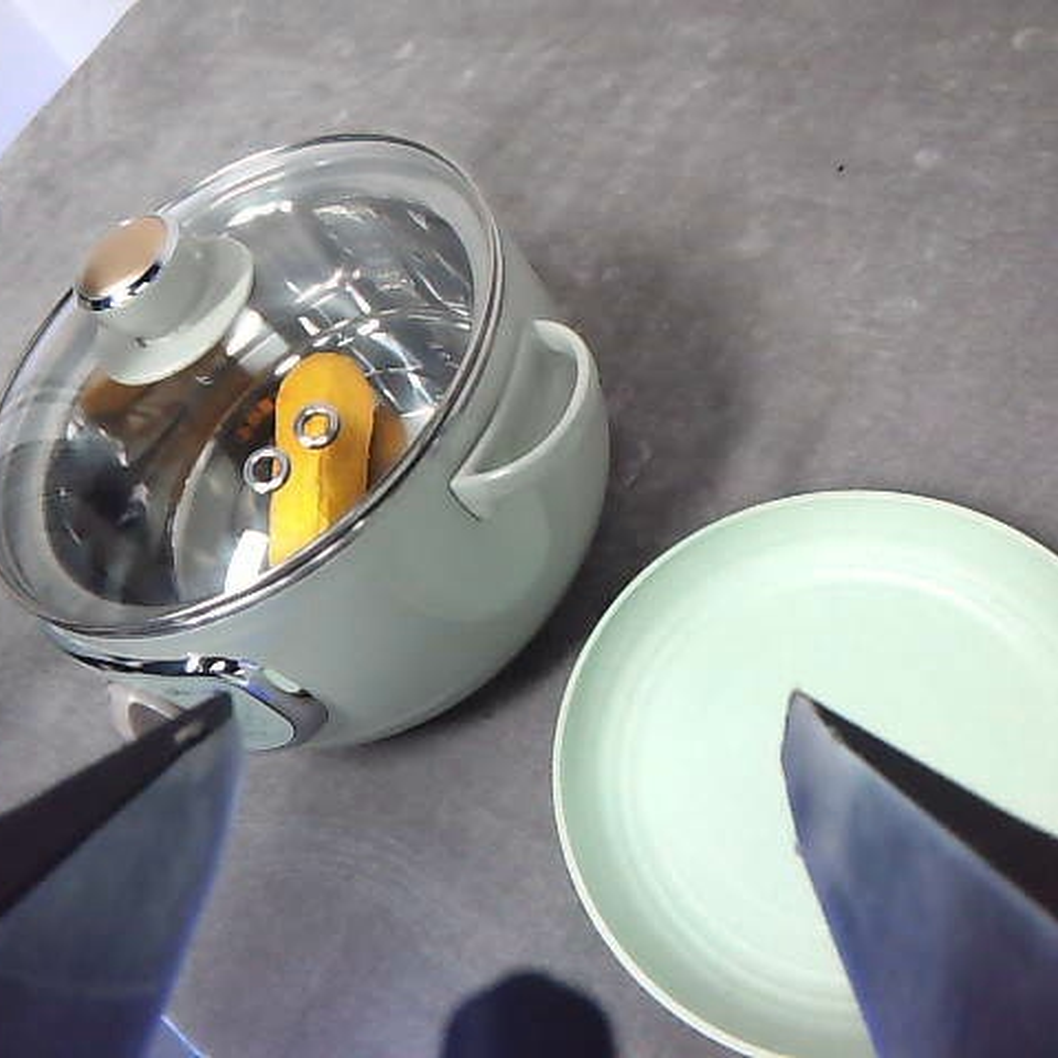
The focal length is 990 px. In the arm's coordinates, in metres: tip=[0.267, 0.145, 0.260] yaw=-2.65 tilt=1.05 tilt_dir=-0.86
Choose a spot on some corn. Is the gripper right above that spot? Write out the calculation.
Corn: pixel (322, 472)
Where the gripper would land: (778, 1048)
Gap right in the picture: about -0.143 m
Gap up in the picture: about 0.207 m
Picture right, in the arm's axes = (cos(yaw), sin(yaw)) = (cos(-2.65), sin(-2.65)) = (-0.882, -0.472)
Picture up, in the arm's axes = (-sin(yaw), cos(yaw)) = (0.472, -0.882)
Move = gap right * picture right + gap up * picture up = -0.143 * (-0.882, -0.472) + 0.207 * (0.472, -0.882) = (0.224, -0.115) m
Target = tip + move = (0.267, 0.145) + (0.224, -0.115) = (0.491, 0.030) m
Distance to move = sqrt(0.224^2 + (-0.115)^2) = 0.252 m
Lined up (within 0.02 m)? 0.252 >= 0.02, so no
